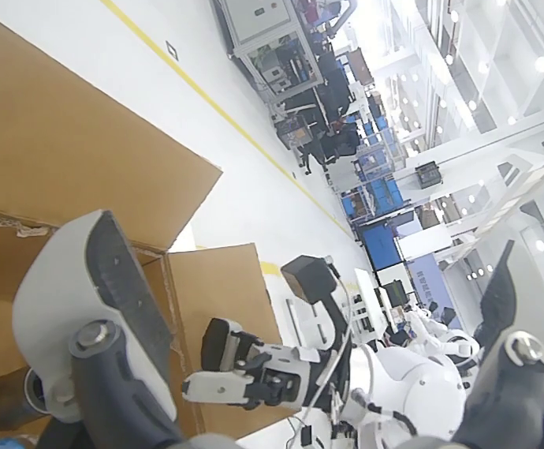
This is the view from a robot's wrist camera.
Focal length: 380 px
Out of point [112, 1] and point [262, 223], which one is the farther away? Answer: Point [262, 223]
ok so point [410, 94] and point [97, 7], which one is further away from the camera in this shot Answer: Point [410, 94]
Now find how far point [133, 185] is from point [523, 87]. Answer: 8.18 metres
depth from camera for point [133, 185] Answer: 0.37 metres
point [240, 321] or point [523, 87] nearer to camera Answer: Point [240, 321]
